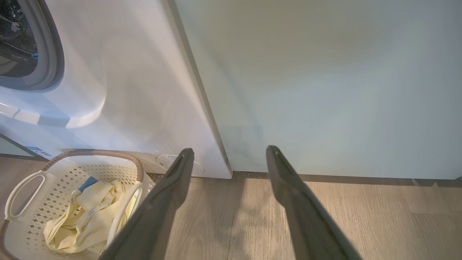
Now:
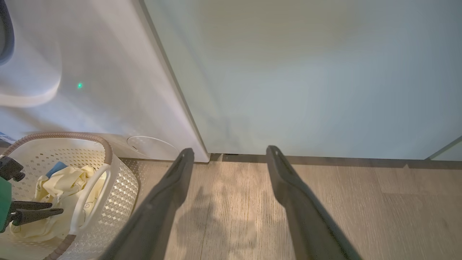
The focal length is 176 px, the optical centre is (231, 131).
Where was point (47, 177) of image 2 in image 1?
[80, 191]
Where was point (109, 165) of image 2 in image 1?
[141, 183]
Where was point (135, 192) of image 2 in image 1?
hidden
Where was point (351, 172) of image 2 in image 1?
[376, 190]
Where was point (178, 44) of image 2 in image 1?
[216, 77]
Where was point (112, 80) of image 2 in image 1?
[150, 107]
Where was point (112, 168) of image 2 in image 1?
[143, 185]
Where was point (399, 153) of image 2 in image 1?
[427, 172]
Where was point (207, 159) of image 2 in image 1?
[230, 176]
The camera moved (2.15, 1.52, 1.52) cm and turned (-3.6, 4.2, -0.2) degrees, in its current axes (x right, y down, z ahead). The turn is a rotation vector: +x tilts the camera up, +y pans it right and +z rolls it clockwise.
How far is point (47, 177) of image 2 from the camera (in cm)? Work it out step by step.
Match in image 1: (80, 191)
Lens distortion: too large to triangulate
Depth ≈ 38.6 cm
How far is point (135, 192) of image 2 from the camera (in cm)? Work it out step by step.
Match in image 1: hidden, so can't triangulate
Depth ≈ 39.5 cm
